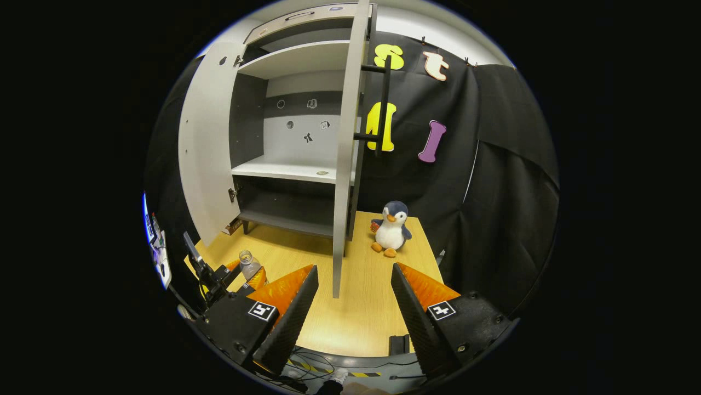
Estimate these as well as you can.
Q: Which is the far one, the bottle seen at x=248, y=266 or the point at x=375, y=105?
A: the point at x=375, y=105
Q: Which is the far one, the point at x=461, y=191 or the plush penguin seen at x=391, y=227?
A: the point at x=461, y=191
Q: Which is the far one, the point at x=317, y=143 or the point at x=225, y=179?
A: the point at x=317, y=143
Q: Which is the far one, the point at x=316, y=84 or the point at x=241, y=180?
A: the point at x=241, y=180
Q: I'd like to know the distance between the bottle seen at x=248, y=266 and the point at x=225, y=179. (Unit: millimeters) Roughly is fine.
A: They're about 471 millimetres apart.
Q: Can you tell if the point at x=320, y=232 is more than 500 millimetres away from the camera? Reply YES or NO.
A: YES
